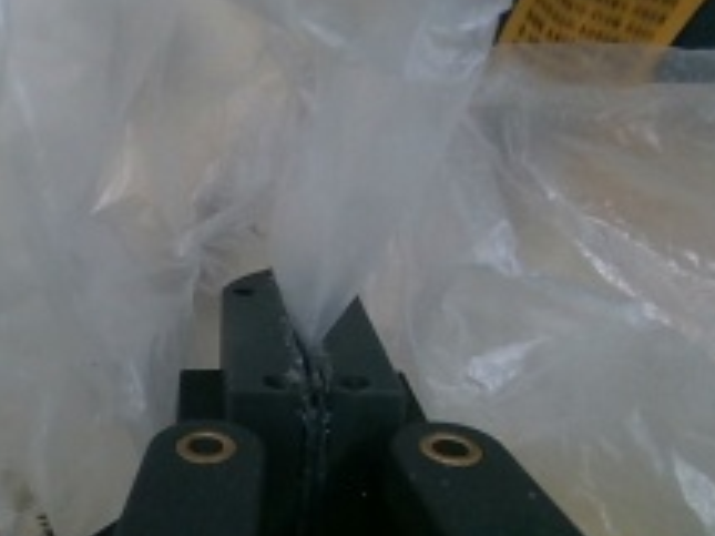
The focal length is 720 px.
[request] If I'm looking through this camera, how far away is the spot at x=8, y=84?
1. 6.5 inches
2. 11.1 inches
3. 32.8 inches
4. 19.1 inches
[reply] 1
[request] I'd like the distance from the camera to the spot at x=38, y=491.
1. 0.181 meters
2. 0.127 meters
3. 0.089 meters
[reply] 2
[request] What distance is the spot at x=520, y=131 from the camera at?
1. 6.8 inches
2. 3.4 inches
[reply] 1
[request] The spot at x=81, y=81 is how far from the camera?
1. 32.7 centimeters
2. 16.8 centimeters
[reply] 2
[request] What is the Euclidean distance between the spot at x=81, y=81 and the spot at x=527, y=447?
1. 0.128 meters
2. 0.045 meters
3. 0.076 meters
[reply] 1
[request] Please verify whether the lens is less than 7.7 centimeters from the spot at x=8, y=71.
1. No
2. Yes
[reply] 1
